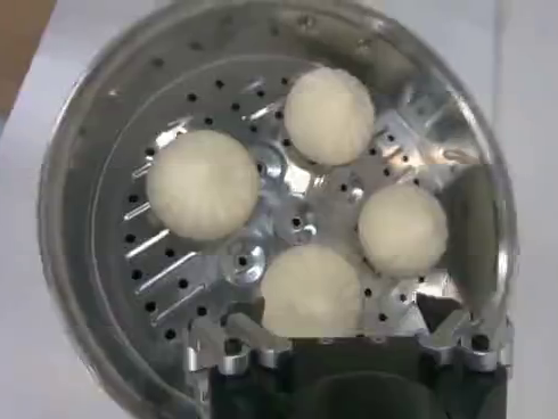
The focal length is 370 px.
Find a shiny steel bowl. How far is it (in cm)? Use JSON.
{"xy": [200, 68], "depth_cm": 28.2}
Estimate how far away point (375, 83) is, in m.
0.316
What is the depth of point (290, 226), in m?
0.289
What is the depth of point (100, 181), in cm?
24.3
